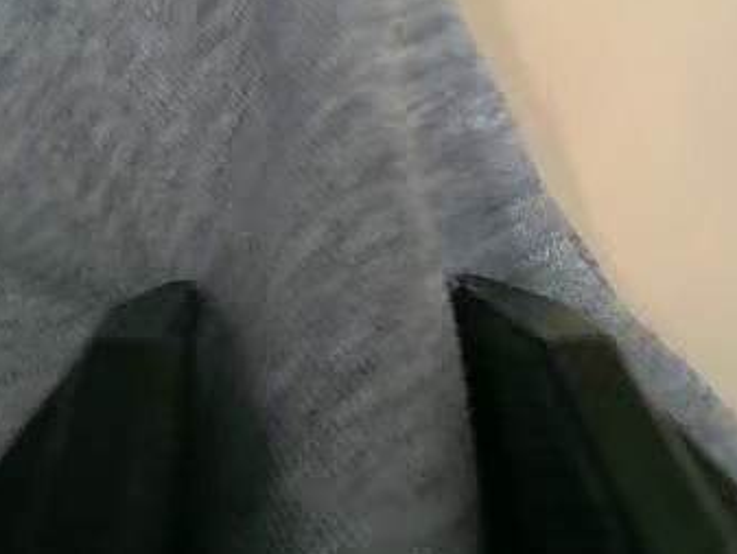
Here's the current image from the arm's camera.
Give the 3D distance separating the spot at (x=7, y=90) and the spot at (x=482, y=482).
3 inches
Could you estimate how far the spot at (x=7, y=90) is from the camera?
(a) 6 inches (b) 4 inches (c) 10 inches (d) 2 inches
(b) 4 inches
Estimate the camera's range to the spot at (x=482, y=482).
(a) 5 inches (b) 3 inches
(b) 3 inches
what depth is the spot at (x=687, y=283) at
(a) 2 inches (b) 4 inches
(b) 4 inches
what depth is the spot at (x=114, y=373) at
(a) 11 inches (b) 7 inches (c) 3 inches (d) 4 inches
(c) 3 inches
how far is the spot at (x=687, y=283) from the spot at (x=556, y=233) in real life
1 inch
